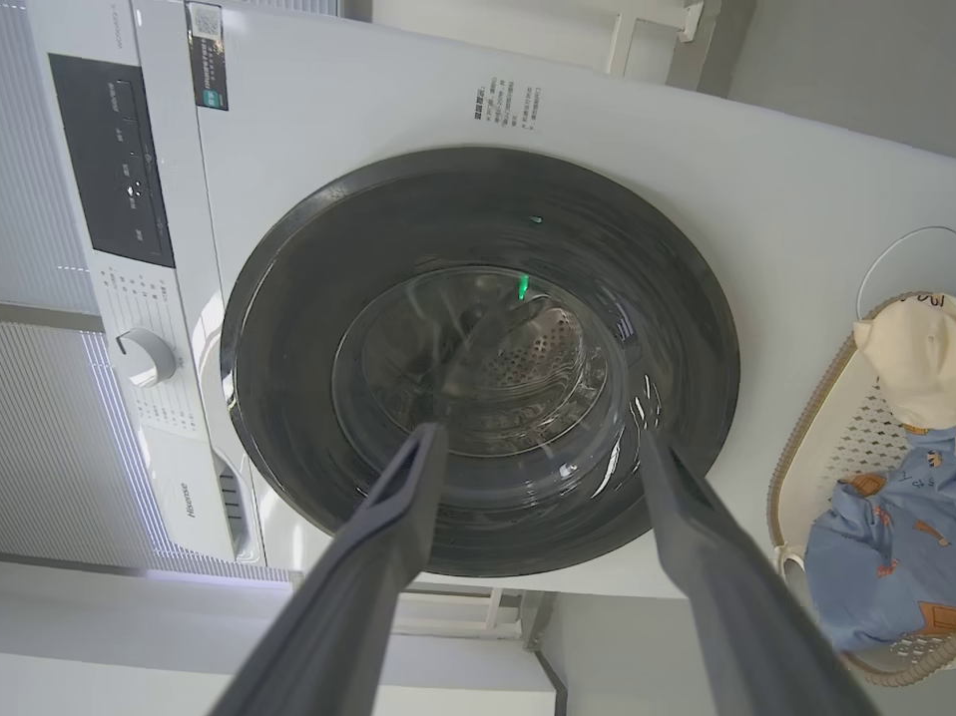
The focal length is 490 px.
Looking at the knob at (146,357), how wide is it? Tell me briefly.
Around 50 millimetres across.
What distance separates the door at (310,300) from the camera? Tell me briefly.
Approximately 390 millimetres.
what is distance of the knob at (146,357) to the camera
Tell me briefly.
436 millimetres, roughly.
